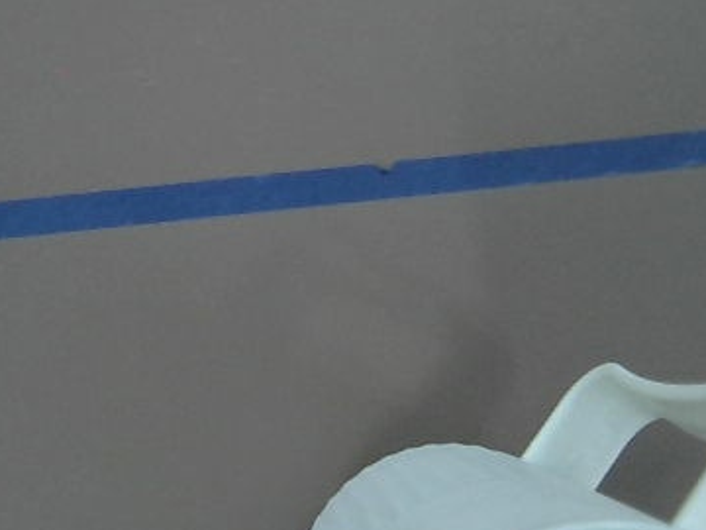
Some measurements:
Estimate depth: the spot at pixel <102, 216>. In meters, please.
About 0.236 meters
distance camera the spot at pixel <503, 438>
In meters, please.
About 0.247 meters
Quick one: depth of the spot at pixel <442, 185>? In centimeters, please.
About 25.0 centimeters
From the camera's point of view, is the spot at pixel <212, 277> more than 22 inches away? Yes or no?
No
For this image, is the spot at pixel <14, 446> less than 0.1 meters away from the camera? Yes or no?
No
